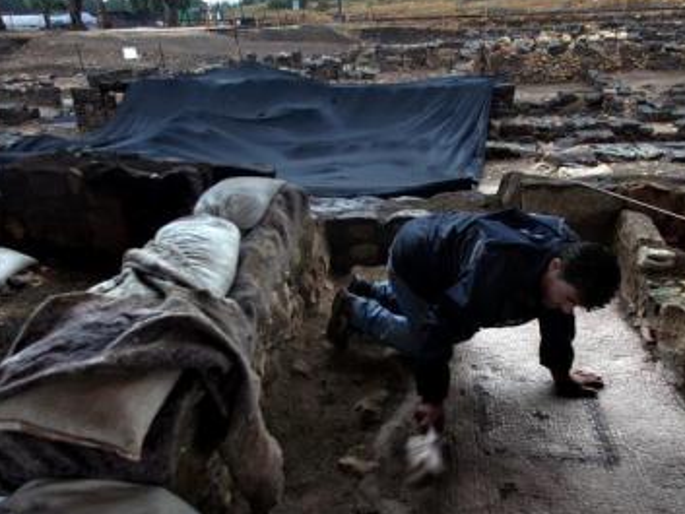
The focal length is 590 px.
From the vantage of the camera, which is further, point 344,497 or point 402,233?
point 402,233

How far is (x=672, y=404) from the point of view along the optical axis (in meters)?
2.93

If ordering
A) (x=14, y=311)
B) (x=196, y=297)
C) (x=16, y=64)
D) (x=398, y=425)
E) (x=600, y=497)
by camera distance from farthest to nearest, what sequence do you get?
(x=16, y=64)
(x=14, y=311)
(x=398, y=425)
(x=600, y=497)
(x=196, y=297)

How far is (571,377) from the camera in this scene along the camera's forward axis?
3.00m

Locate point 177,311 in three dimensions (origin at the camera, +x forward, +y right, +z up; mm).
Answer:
(1737, -477, -156)

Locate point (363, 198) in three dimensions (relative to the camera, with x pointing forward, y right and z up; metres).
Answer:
(5.51, 0.21, 0.56)

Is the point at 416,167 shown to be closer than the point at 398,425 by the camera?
No

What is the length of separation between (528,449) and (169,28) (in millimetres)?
37673

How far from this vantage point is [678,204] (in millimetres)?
4434

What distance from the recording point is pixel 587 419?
284 cm

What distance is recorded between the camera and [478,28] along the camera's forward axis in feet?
70.4

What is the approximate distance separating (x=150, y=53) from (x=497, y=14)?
47.8 feet

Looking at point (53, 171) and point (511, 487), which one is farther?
point (53, 171)

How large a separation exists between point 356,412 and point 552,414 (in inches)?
38.3

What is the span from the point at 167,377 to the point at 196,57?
860 inches

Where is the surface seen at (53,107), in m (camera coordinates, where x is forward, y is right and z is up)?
(13.55, -6.59, 3.44)

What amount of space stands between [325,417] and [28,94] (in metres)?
14.6

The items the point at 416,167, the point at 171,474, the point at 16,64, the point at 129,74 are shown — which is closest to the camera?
the point at 171,474

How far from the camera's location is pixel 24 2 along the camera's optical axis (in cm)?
5888

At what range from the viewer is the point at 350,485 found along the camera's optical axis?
98.1 inches

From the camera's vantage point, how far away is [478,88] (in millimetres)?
8124

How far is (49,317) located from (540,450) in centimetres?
210

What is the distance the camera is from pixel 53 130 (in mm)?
10655
